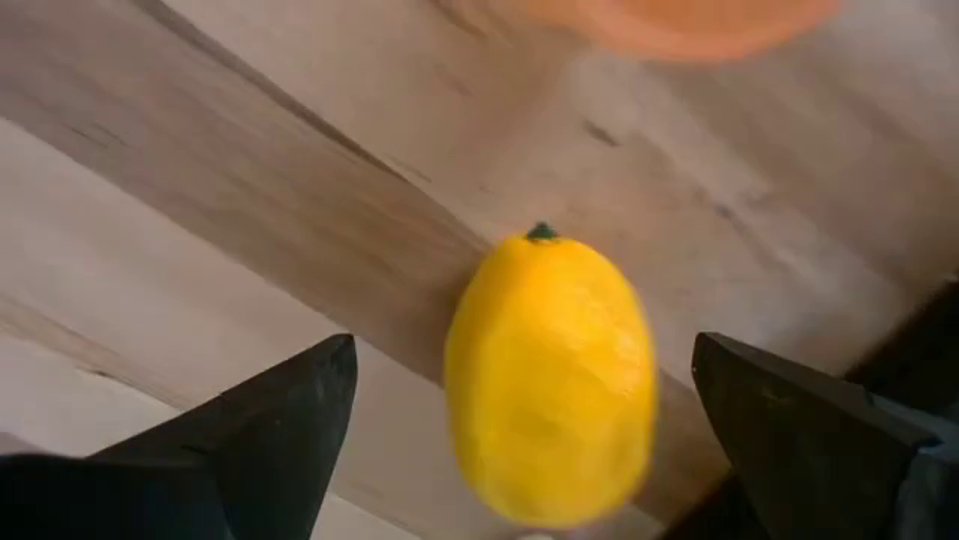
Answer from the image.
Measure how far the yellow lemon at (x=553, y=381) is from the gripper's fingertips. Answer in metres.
0.013 metres
